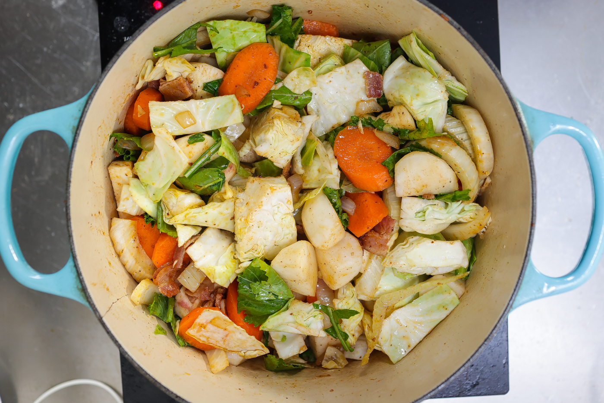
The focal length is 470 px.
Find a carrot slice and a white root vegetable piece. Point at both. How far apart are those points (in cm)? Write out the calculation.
Carrot slice: pixel (250, 75), depth ≈ 28.2 cm
White root vegetable piece: pixel (476, 138), depth ≈ 27.8 cm
Difference across the image ≈ 13.9 cm
Depth difference = 28.2 - 27.8 = 0.4 cm
Distance = √(difference across the image² + depth difference²) = √(13.9² + 0.4²) = 13.9 cm
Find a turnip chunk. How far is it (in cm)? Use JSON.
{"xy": [423, 175], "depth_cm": 28.1}
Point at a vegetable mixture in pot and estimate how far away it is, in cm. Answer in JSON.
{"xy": [299, 192], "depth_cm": 30.8}
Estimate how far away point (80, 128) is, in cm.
24.6
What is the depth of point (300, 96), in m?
0.292
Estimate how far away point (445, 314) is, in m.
0.295
